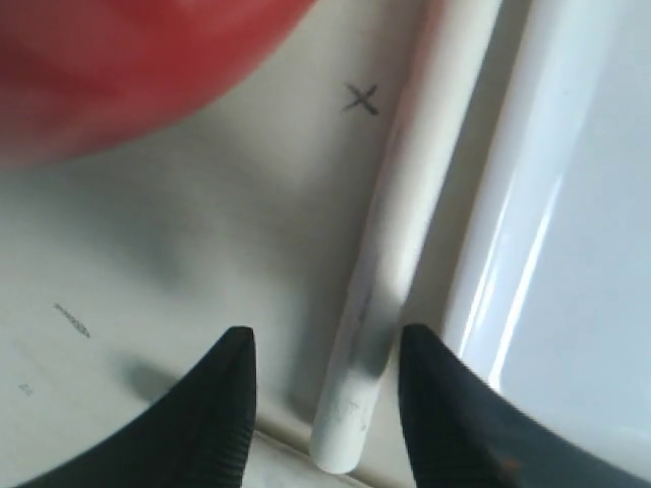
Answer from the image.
Q: left/right + up/down from the gripper's centerline to the dark pencilled cross @ x=360, y=99
I need it in mm. Return JSON. Use signs: + is right and down.
A: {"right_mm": 8, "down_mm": -60}
Q: Teleop check — nudging the hand 50 millimetres forward, would it still be short of the dark pencilled cross @ x=360, y=99? Return JSON.
A: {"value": false}
